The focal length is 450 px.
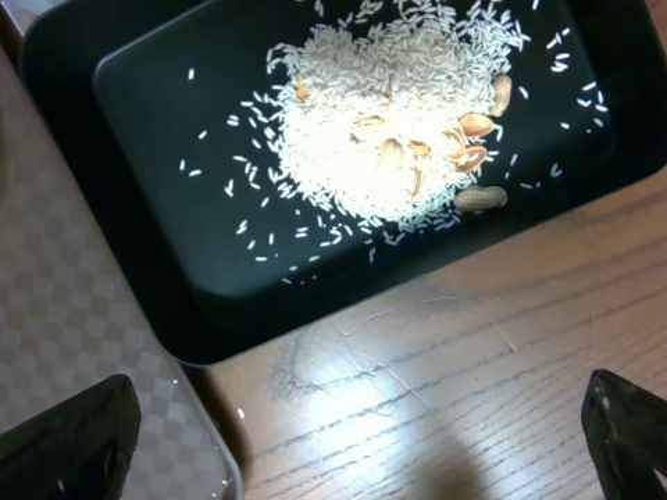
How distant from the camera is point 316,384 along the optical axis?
0.27 meters

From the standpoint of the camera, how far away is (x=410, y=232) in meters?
0.25

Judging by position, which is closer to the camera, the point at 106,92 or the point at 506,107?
the point at 506,107

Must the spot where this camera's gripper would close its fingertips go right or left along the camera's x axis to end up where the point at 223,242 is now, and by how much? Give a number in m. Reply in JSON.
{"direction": "left", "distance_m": 0.067}

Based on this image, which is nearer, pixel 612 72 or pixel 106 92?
pixel 612 72

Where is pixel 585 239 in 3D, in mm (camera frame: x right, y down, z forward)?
(142, -6, 247)

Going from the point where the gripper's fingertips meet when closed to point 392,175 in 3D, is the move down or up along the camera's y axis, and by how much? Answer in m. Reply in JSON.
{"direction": "up", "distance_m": 0.075}

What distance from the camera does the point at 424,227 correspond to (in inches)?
9.85

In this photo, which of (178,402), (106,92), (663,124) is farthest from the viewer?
(178,402)

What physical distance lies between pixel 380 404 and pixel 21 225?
240 millimetres

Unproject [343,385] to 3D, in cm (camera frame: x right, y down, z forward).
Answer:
(0.7, 8.2, 27.3)

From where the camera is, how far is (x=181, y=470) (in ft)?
0.95

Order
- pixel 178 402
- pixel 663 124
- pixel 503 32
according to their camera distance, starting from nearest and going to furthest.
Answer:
pixel 663 124
pixel 503 32
pixel 178 402

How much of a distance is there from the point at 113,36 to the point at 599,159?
0.27 meters

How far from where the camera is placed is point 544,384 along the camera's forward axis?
0.26 m

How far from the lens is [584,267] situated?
249 millimetres

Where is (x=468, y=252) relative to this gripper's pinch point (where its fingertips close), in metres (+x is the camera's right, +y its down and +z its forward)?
(0.064, -0.033, 0.129)

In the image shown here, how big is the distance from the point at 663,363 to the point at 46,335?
0.37 m

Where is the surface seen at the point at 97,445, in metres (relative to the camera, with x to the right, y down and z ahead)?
(-0.043, 0.036, 0.085)

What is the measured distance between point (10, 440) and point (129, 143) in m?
0.22

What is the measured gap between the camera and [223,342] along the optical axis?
0.838ft

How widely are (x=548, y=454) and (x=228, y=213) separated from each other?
0.24m

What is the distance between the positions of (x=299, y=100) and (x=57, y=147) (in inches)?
4.79

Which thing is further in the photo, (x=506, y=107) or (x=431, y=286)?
(x=431, y=286)

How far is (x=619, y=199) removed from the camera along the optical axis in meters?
0.24

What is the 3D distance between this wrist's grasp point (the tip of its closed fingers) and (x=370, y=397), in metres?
0.19

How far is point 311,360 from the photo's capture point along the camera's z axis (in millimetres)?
272
